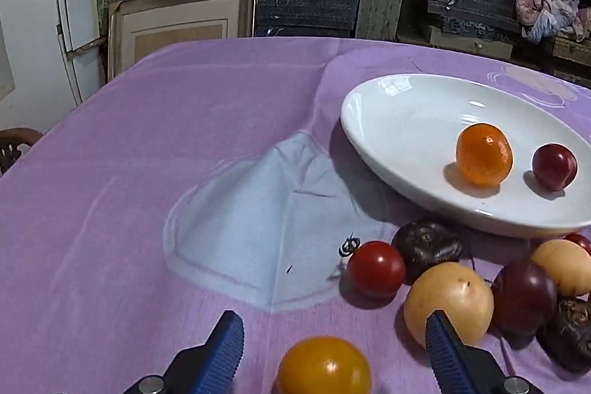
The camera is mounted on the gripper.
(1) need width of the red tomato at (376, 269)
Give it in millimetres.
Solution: Close to 30 mm.
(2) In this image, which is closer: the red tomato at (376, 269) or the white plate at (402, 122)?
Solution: It looks like the red tomato is nearer.
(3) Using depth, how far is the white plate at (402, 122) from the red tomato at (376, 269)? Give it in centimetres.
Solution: They're about 20.1 cm apart.
